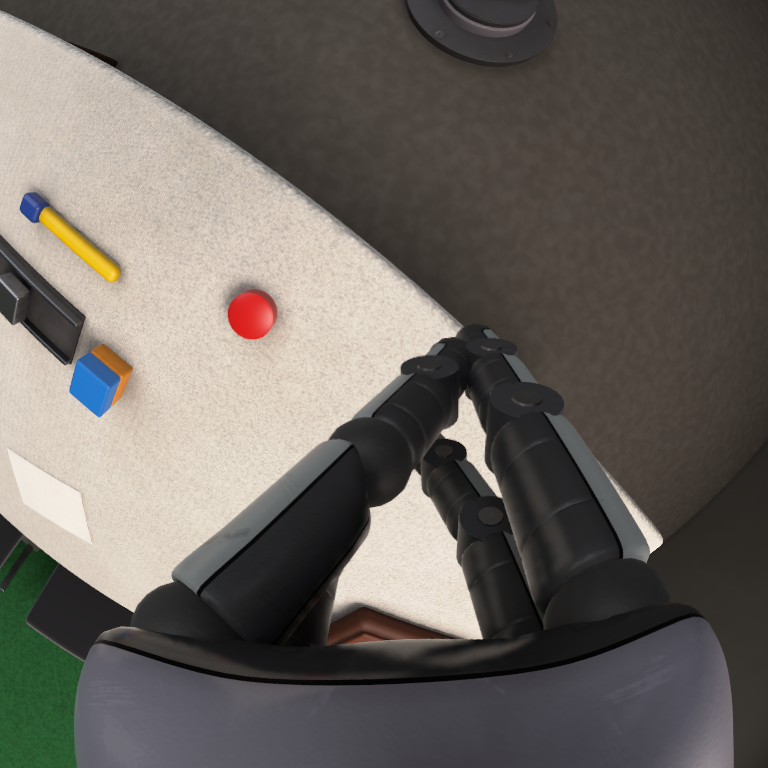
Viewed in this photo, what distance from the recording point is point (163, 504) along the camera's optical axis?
0.532 meters

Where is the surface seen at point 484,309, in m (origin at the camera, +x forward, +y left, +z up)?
(1.189, -0.329, 0.244)

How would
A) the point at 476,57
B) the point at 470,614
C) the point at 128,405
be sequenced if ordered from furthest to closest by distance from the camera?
the point at 476,57 → the point at 470,614 → the point at 128,405

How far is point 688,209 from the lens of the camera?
99.0 cm

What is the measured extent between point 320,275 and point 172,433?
1.004 ft

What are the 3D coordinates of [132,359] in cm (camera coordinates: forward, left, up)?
(41.6, 32.8, 3.2)

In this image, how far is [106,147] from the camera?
0.294 meters

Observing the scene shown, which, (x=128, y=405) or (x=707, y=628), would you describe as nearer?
(x=707, y=628)

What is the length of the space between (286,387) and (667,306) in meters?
1.462

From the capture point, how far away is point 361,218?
1.058 m

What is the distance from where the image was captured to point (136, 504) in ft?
1.758

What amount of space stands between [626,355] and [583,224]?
1.798ft

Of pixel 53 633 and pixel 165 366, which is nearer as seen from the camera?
pixel 165 366

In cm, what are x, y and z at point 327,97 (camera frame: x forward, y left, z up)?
(88.3, 16.7, 84.7)

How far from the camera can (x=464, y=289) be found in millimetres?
1160

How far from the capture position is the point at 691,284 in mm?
1121

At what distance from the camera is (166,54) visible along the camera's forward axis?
0.755 metres

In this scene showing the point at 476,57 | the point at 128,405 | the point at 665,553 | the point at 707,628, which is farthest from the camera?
the point at 665,553

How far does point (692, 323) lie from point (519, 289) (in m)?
0.849

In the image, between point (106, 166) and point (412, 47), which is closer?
point (106, 166)

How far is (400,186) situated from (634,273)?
0.884 metres

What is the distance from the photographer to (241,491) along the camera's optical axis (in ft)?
1.681

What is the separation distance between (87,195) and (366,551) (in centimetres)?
65.2
